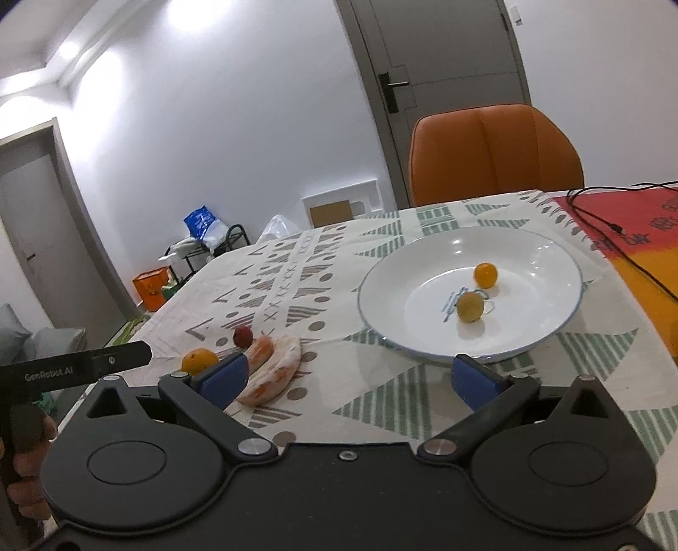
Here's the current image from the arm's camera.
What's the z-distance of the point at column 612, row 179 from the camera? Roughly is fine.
81 centimeters
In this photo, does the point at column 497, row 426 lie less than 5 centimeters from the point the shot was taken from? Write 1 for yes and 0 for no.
0
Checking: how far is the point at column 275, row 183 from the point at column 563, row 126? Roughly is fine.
162 centimeters
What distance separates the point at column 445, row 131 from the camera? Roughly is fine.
71 centimeters
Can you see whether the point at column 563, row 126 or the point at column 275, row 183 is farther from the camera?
the point at column 275, row 183
